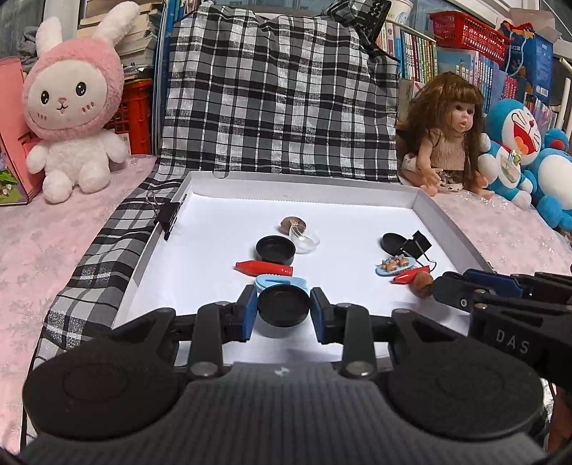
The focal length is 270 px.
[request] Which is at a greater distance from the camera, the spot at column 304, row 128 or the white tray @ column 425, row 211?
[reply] The spot at column 304, row 128.
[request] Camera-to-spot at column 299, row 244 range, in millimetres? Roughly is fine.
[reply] Around 246mm.
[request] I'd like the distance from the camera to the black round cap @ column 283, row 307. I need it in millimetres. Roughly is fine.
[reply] Around 161mm.
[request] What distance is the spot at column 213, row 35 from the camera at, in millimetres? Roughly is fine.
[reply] Around 320mm.
